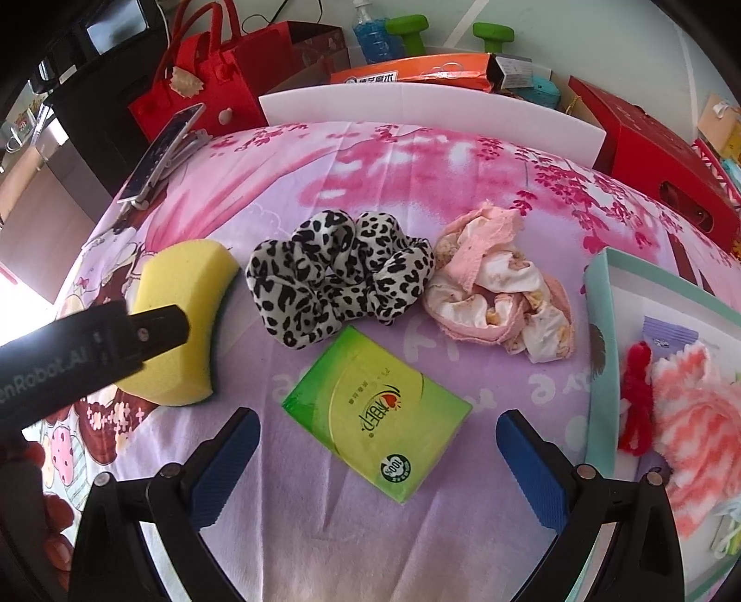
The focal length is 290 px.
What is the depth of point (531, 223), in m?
0.164
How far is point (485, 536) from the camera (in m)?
0.096
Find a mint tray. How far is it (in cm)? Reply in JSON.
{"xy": [602, 334], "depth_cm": 11.2}
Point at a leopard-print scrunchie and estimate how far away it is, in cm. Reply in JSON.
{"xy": [337, 282], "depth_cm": 14.0}
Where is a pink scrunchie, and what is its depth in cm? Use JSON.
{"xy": [500, 305], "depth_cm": 11.7}
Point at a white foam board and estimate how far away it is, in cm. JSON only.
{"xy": [430, 121], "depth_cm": 24.1}
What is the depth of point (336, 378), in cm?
11.2
